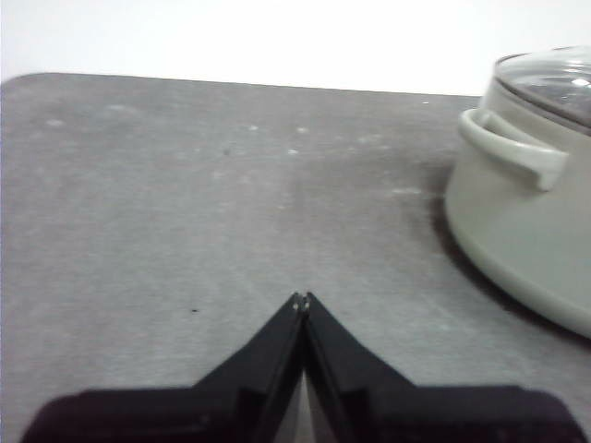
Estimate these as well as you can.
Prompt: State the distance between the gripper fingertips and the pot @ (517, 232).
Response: 19 cm from the fingertips.

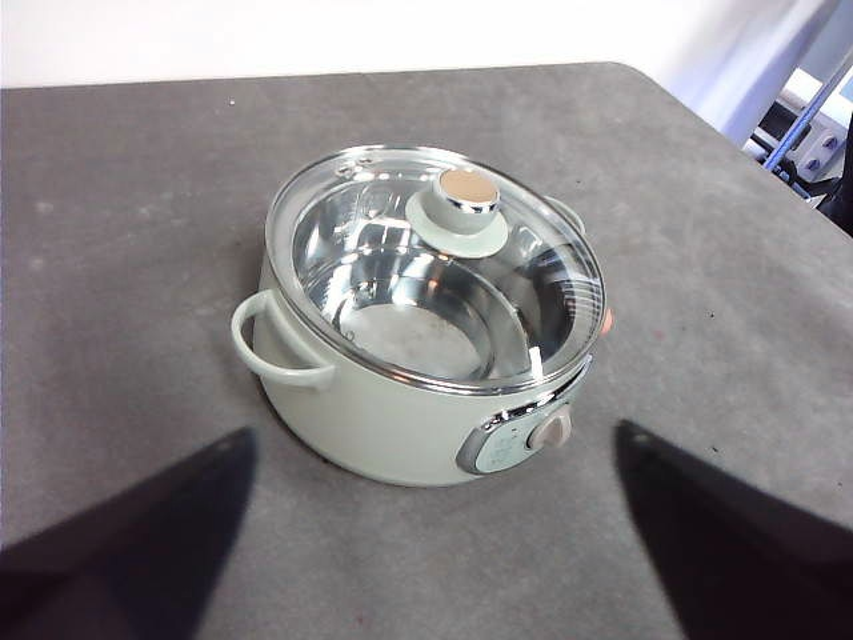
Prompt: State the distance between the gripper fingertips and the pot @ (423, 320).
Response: 41 cm from the fingertips.

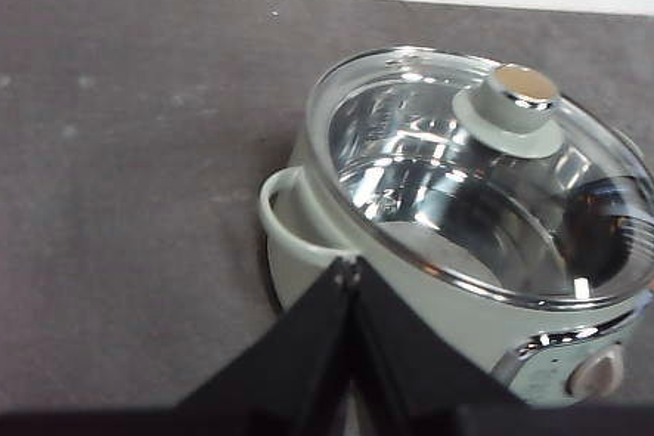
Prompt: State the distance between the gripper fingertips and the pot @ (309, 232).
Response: 25 cm from the fingertips.

